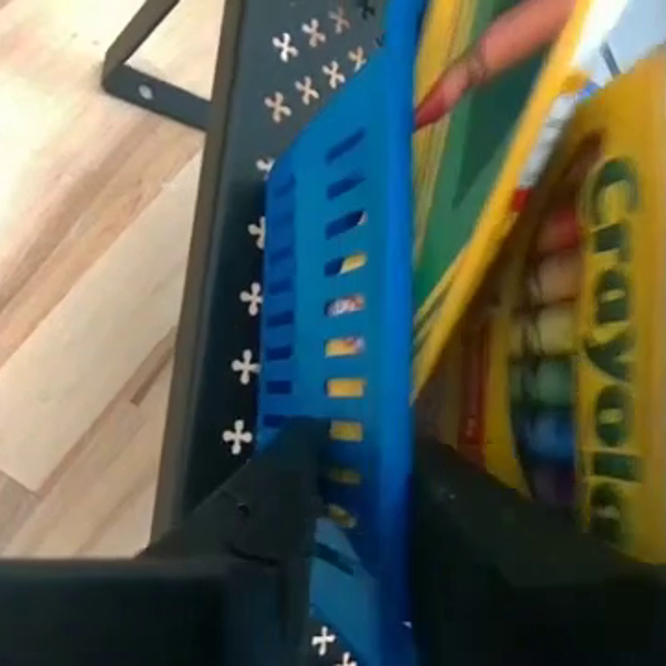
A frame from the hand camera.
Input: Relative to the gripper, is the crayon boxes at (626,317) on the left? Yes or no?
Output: no
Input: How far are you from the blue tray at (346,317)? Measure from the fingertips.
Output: 2.3 cm
